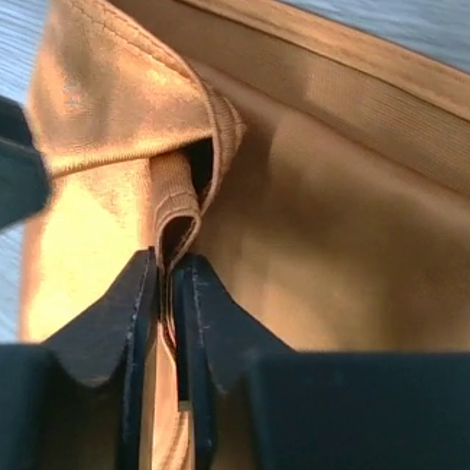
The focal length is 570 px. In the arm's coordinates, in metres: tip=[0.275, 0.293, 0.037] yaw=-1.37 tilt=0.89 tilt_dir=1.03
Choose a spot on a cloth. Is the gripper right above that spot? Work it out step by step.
Cloth: at (379, 200)
Spot straight below the gripper: (213, 248)
Error right in the image ≈ 0.046 m
Error up in the image ≈ 0.025 m
Image right, in the arm's axes = (cos(yaw), sin(yaw)) = (cos(-1.37), sin(-1.37)) = (0.199, -0.980)
Image up, in the arm's axes = (-sin(yaw), cos(yaw)) = (0.980, 0.199)
Move = error right · image right + error up · image up = 0.046 · (0.199, -0.980) + 0.025 · (0.980, 0.199) = (0.034, -0.040) m
Target = tip + move = (0.275, 0.293) + (0.034, -0.040) = (0.309, 0.253) m
Distance to move = √(0.034² + (-0.040)²) = 0.052 m
Lined up (within 0.02 m)? 0.052 ≥ 0.02, so no
